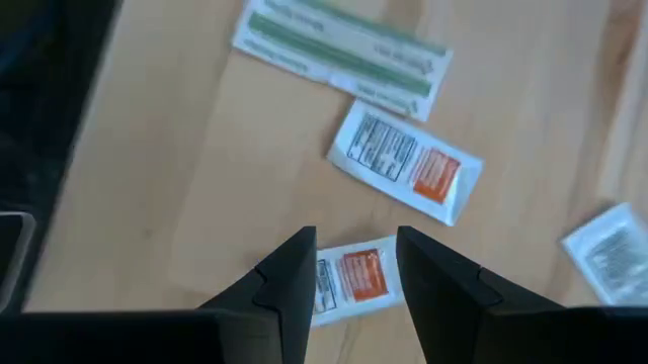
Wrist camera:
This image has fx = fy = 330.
The gripper's remaining advance to be level with the green strip @ x=337, y=54 is 2.0 inches.
The end effector points straight at the green strip @ x=337, y=54 after shifting 0.3 inches left and 2.3 inches up.
